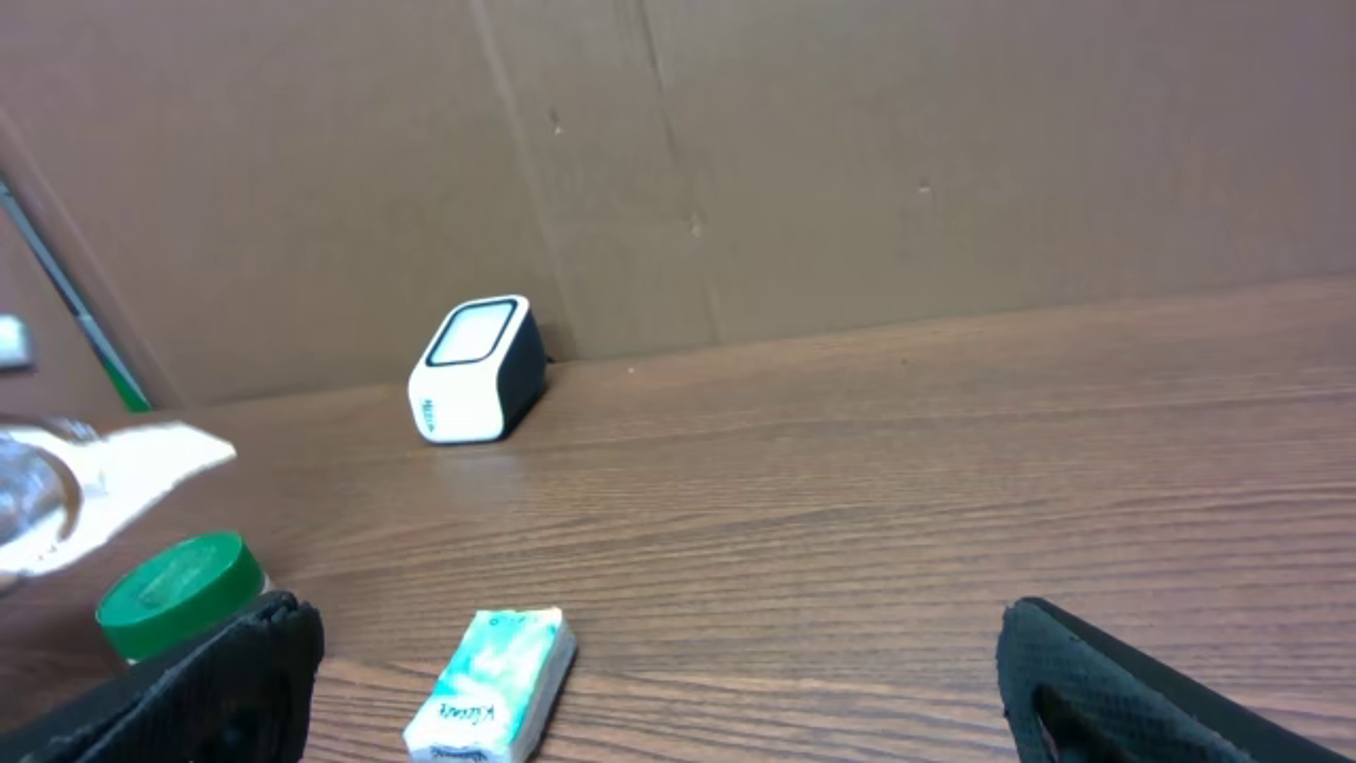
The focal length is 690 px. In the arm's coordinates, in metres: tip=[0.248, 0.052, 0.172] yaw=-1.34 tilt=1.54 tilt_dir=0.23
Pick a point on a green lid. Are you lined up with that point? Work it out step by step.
Green lid: at (200, 579)
Spot straight below the gripper: below the picture
Error right in the picture ≈ -0.262 m
Error up in the picture ≈ 0.185 m
Picture right, in the arm's axes = (cos(yaw), sin(yaw)) = (cos(-1.34), sin(-1.34)) = (0.229, -0.973)
Picture up, in the arm's axes = (-sin(yaw), cos(yaw)) = (0.973, 0.229)
Move = error right · picture right + error up · picture up = -0.262 · (0.229, -0.973) + 0.185 · (0.973, 0.229) = (0.120, 0.297) m
Target = tip + move = (0.248, 0.052) + (0.120, 0.297) = (0.368, 0.349) m
Length of the move = √(0.120² + 0.297²) = 0.320 m
Lined up (within 0.02 m)? 0.320 ≥ 0.02, so no
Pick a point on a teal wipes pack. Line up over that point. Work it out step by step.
Teal wipes pack: at (477, 721)
Spot straight below the gripper: below the picture
Error right in the picture ≈ -0.121 m
Error up in the picture ≈ 0.124 m
Picture right, in the arm's axes = (cos(yaw), sin(yaw)) = (cos(-1.34), sin(-1.34)) = (0.229, -0.973)
Picture up, in the arm's axes = (-sin(yaw), cos(yaw)) = (0.973, 0.229)
Move = error right · picture right + error up · picture up = -0.121 · (0.229, -0.973) + 0.124 · (0.973, 0.229) = (0.093, 0.146) m
Target = tip + move = (0.248, 0.052) + (0.093, 0.146) = (0.341, 0.198) m
Length of the move = √(0.093² + 0.146²) = 0.173 m
Lined up to begin with (within 0.02 m)? 0.173 ≥ 0.02, so no
